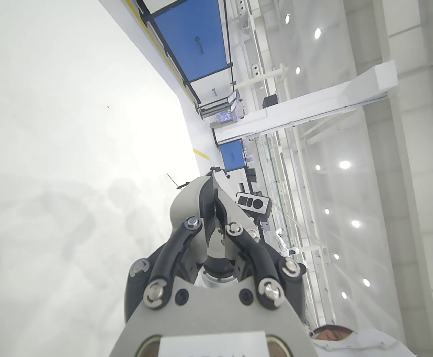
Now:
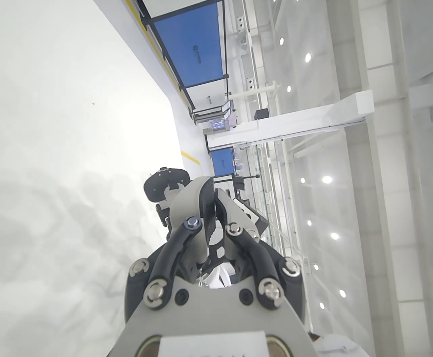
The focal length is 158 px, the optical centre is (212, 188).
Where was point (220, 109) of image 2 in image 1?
[226, 100]
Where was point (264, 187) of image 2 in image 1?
[277, 178]
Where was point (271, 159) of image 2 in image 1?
[282, 148]
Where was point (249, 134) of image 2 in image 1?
[258, 124]
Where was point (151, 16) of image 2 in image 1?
[151, 12]
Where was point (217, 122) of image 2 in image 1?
[224, 115]
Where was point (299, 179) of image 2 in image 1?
[314, 166]
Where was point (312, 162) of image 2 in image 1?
[328, 147]
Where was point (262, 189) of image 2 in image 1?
[275, 179]
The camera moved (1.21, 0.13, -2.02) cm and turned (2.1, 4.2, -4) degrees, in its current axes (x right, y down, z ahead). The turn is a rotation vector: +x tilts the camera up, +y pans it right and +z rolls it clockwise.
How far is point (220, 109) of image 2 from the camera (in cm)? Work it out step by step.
Same point in image 1: (226, 100)
Lens distortion: small
Corrected for the turn = (226, 100) rotated by (-2.1, -4.2, 4) degrees = (220, 109)
Disparity in x = 220 - 220 = 0 px, too small to triangulate
Depth ~ 345.2 cm
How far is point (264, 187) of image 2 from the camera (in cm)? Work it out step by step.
Same point in image 1: (277, 178)
Lens distortion: small
Corrected for the turn = (277, 178) rotated by (-2.1, -4.2, 4) degrees = (264, 188)
Disparity in y = 188 - 187 = 1 px, too small to triangulate
Depth ~ 495.9 cm
